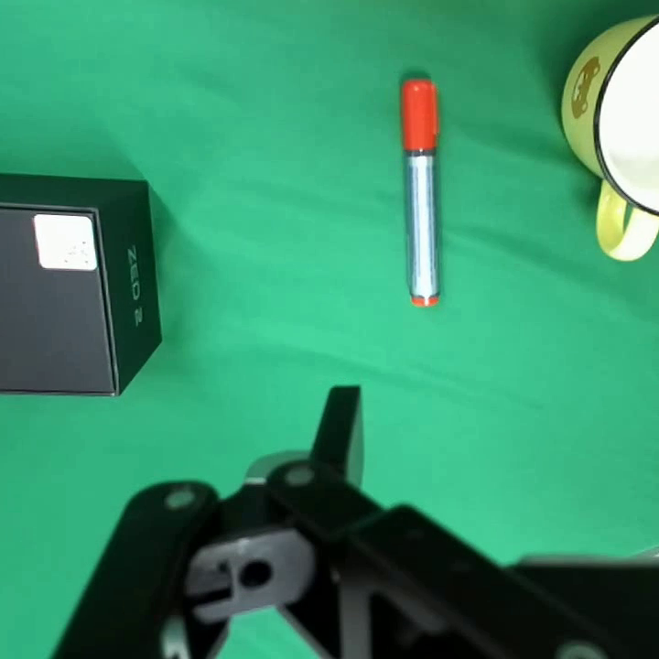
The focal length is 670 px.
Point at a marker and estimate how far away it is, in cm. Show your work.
Position in the image: (419, 92)
Edge pixels: (419, 79), (426, 305)
Apparent size = sqrt((426 - 419)^2 + (305 - 79)^2) = 226 px
Physical size ≈ 12.8 cm
Depth = focal length * physical size / apparent size = 670 * 12.8 / 226 = 37.9 cm
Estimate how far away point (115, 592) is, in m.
0.087
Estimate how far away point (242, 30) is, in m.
0.356
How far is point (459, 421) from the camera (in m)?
0.459
